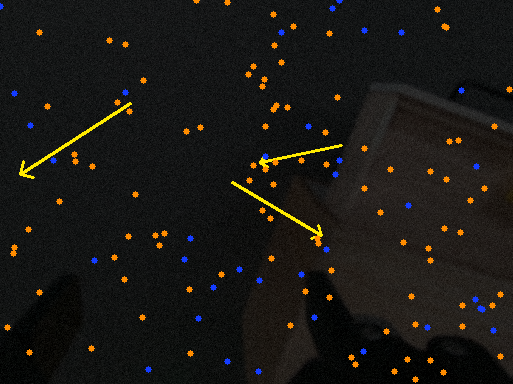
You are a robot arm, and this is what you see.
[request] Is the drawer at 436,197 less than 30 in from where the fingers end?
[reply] Yep
